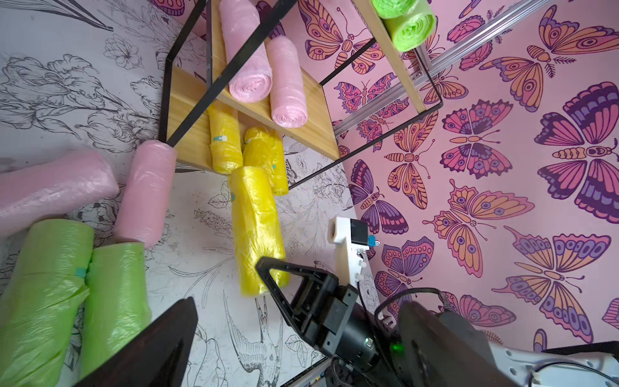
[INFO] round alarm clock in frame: N
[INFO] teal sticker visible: Y
